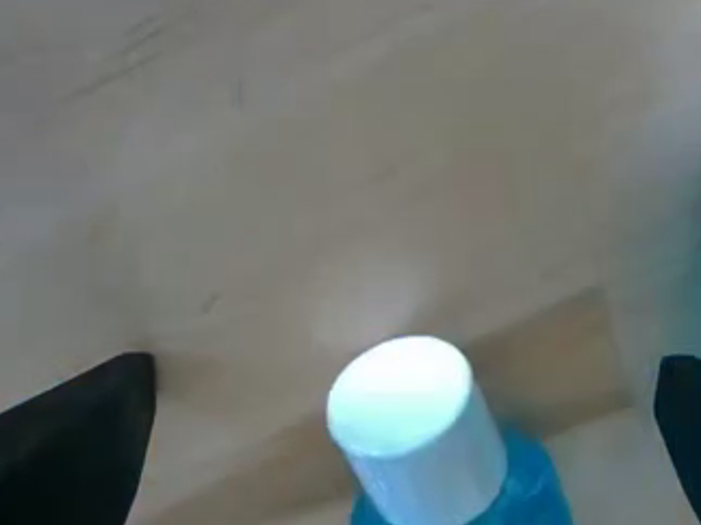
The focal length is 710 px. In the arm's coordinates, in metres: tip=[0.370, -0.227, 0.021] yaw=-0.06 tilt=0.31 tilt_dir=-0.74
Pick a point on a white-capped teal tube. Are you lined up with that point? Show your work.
White-capped teal tube: at (456, 495)
Where the gripper would land: (399, 389)
Error right in the picture ≈ 0.003 m
Error up in the picture ≈ -0.007 m
Picture right, in the arm's axes = (cos(yaw), sin(yaw)) = (cos(-0.06), sin(-0.06)) = (0.998, -0.060)
Picture up, in the arm's axes = (-sin(yaw), cos(yaw)) = (0.060, 0.998)
Move = error right × picture right + error up × picture up = 0.003 × (0.998, -0.060) + (-0.007) × (0.060, 0.998) = (0.003, -0.007) m
Target = tip + move = (0.370, -0.227) + (0.003, -0.007) = (0.373, -0.234) m
Length of the move = √(0.003² + (-0.007)²) = 0.008 m
Lined up (within 0.02 m)? 0.008 < 0.02, so yes
